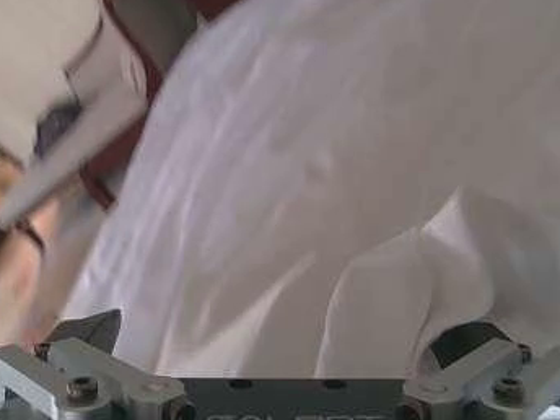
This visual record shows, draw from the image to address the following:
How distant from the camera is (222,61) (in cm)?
133.8

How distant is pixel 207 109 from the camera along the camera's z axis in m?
1.164

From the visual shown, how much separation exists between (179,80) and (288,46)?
2.970ft

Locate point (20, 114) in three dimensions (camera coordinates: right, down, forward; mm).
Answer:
(-1737, -638, 4136)

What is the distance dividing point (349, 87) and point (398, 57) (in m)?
0.046

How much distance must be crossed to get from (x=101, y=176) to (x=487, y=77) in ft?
5.473

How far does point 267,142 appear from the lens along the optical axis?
562 mm

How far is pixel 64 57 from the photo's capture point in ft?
12.484

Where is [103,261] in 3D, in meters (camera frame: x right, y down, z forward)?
(-0.308, 0.088, 1.098)

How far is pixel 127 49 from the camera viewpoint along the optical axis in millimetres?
2956

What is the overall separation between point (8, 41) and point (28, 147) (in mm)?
814

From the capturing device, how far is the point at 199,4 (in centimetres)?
302.7

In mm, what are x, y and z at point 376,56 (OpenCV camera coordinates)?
(77, -124, 511)

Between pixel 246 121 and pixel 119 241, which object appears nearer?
pixel 246 121

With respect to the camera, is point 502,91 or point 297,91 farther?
point 297,91

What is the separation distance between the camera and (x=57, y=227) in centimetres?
404.3

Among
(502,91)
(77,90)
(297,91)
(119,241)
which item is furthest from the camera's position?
(77,90)

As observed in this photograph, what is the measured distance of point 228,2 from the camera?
2.948 metres

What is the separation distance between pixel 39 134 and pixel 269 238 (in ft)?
12.302

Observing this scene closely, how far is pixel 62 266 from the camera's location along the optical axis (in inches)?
134.56

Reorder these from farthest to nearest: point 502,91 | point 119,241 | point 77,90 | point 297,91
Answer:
1. point 77,90
2. point 119,241
3. point 297,91
4. point 502,91

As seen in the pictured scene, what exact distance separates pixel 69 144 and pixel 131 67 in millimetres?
720
